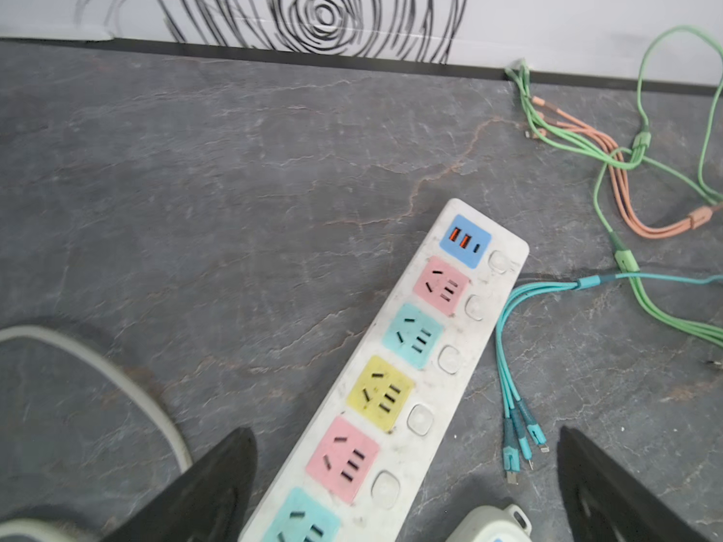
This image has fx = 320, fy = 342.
remaining gripper advance to the long white power strip at (452, 308) - 14.2 centimetres
the long white power strip at (452, 308) left/right from fingers - right by 3.7 centimetres
